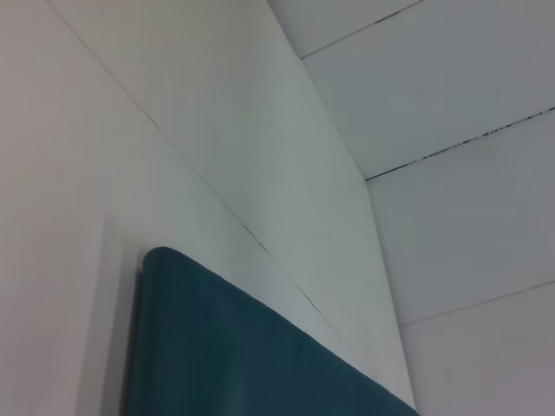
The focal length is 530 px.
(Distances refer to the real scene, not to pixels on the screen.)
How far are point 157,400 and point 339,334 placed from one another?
0.41m

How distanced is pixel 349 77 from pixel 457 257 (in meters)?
0.43

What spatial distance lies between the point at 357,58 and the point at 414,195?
0.35 metres

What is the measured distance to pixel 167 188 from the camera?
379mm

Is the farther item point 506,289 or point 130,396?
point 506,289

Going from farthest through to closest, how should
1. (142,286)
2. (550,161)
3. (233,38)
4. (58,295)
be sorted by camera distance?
(550,161) > (233,38) > (142,286) > (58,295)

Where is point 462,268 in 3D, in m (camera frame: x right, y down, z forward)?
(0.380, 0.113, 1.060)

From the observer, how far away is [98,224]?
294 mm

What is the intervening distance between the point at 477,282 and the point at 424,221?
0.604 ft

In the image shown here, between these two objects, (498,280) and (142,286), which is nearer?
(142,286)

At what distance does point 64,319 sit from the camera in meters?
0.25

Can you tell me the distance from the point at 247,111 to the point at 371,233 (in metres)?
0.59

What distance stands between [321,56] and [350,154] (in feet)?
0.88

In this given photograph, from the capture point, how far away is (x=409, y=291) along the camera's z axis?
1.09 m

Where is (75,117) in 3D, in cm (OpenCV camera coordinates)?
(-11.4, -5.5, 30.8)

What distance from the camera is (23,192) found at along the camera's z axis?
0.25m

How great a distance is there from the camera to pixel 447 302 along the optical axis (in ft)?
3.41

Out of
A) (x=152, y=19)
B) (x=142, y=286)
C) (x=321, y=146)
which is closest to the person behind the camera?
(x=142, y=286)

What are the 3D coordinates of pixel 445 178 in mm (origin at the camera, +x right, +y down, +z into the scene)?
(388, -76, 1190)

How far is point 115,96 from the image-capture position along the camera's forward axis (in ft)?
1.17

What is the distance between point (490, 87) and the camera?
110.4cm

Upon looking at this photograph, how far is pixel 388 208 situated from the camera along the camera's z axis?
1.23 metres

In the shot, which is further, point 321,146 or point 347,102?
point 347,102
